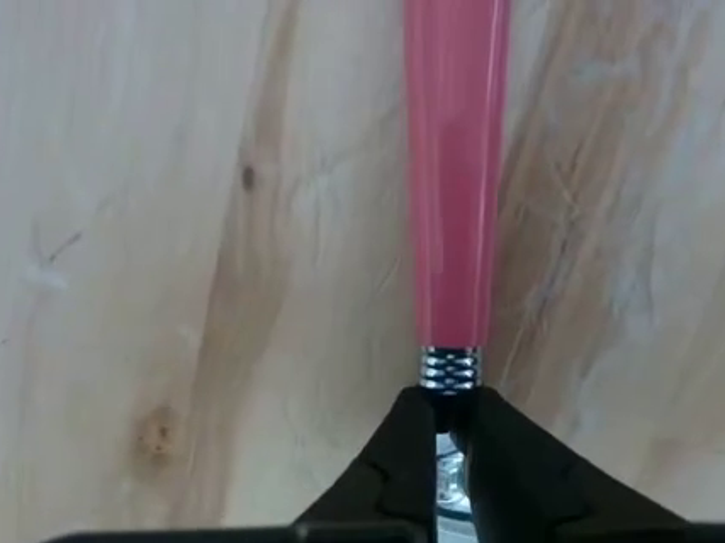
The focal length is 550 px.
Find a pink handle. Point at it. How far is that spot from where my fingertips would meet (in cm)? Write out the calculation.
Where the fingertips would meet: pixel (444, 406), depth ≈ 11.0 cm
Pink handle: pixel (454, 27), depth ≈ 8.9 cm
Forward = object depth - fingertip depth = 8.9 - 11.0 = -2.1 cm
Right of the fingertips ≈ 0.0 cm
Down from the fingertips ≈ -6.5 cm
Straight-line distance = √(forward² + right² + down²) = √((-2.1)² + 0.0² + (-6.5)²) = 6.8 cm
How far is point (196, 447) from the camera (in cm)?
11.1
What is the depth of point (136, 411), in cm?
10.9
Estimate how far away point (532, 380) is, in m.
0.108
